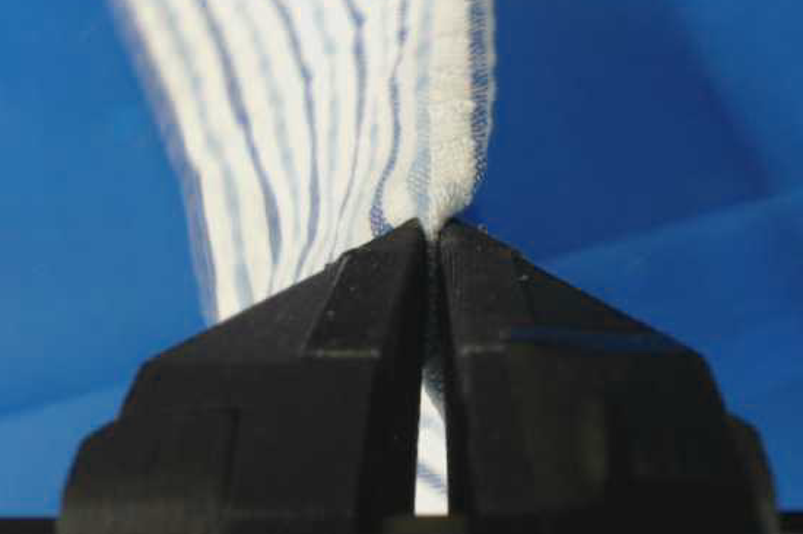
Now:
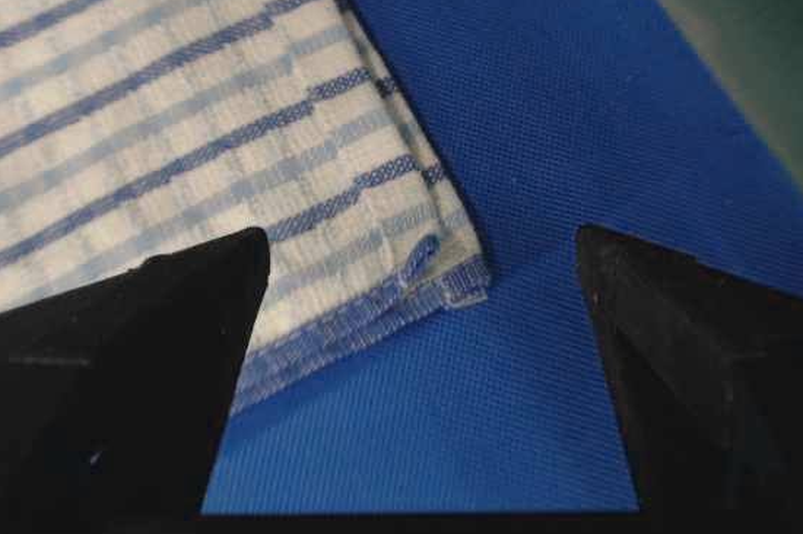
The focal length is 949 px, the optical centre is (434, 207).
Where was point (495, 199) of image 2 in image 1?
out of view
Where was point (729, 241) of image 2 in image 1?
out of view
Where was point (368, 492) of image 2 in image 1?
out of view
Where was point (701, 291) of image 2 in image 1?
on the gripper
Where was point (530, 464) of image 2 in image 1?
out of view
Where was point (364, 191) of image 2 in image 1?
out of view
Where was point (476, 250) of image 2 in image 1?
out of view
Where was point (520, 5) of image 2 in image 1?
out of view
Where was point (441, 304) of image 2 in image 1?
out of view
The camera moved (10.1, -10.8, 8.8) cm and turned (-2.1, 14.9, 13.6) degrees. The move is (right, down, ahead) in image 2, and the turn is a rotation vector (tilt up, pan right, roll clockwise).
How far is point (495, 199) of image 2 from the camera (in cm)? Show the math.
Match in image 1: out of view, so can't triangulate
Depth ≈ 24.3 cm
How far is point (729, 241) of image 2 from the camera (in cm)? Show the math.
Match in image 1: out of view, so can't triangulate
Depth ≈ 24.1 cm
